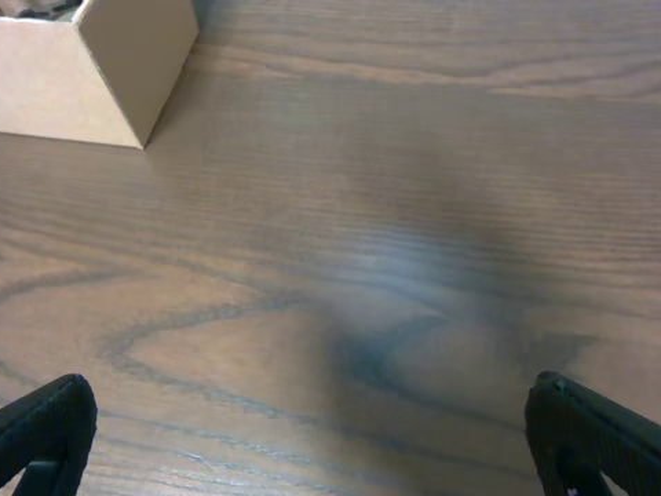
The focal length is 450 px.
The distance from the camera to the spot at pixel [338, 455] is 22 centimetres.
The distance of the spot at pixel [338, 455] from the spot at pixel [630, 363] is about 16 centimetres.
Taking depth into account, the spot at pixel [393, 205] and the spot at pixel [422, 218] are 2 centimetres apart.
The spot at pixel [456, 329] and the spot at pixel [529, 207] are 10 centimetres apart.
